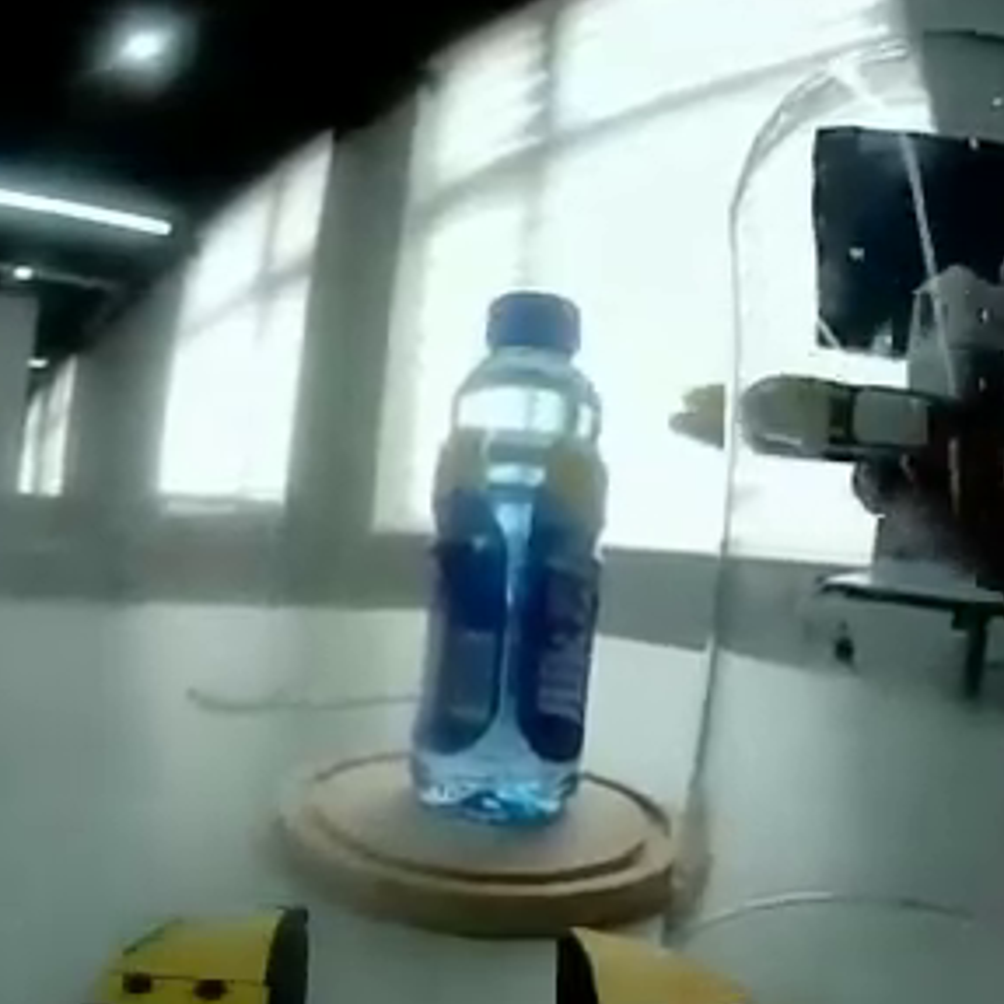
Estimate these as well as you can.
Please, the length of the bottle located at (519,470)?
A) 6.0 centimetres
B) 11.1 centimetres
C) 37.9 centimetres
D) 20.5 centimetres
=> D
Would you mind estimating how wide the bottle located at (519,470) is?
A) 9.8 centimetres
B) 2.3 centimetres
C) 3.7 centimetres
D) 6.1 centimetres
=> D
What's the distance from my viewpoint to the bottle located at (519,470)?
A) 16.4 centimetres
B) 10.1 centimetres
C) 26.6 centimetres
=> C
